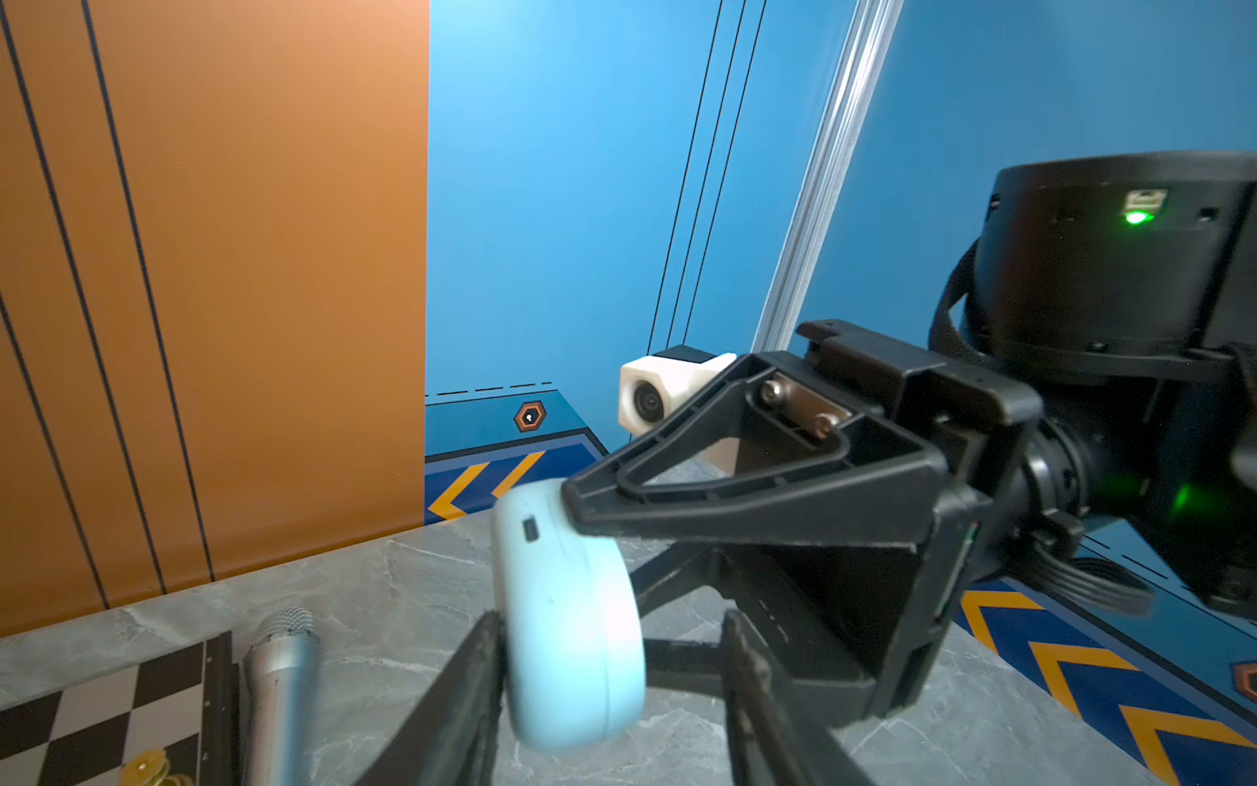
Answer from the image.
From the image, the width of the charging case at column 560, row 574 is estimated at 26 millimeters.
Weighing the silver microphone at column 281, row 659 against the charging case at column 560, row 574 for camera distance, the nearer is the charging case.
